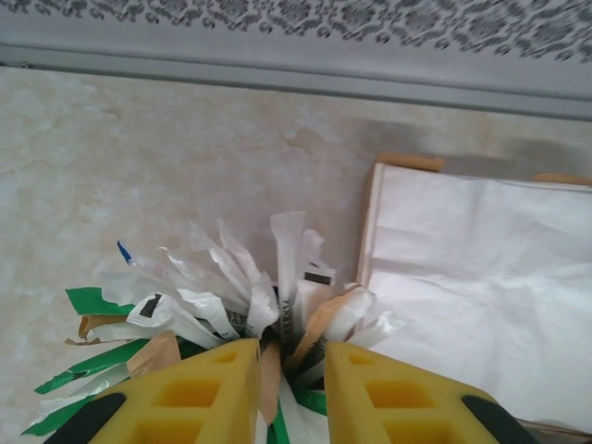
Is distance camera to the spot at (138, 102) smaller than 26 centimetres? no
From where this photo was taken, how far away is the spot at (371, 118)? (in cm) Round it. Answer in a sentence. The range from the camera to the spot at (371, 118) is 39 centimetres.
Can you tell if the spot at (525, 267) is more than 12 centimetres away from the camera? yes
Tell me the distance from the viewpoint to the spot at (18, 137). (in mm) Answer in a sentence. The spot at (18, 137) lies at roughly 398 millimetres from the camera.
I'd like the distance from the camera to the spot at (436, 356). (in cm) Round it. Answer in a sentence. From where the picture was taken, the spot at (436, 356) is about 30 centimetres away.
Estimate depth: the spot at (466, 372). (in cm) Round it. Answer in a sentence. The camera sees the spot at (466, 372) at a depth of 29 centimetres.
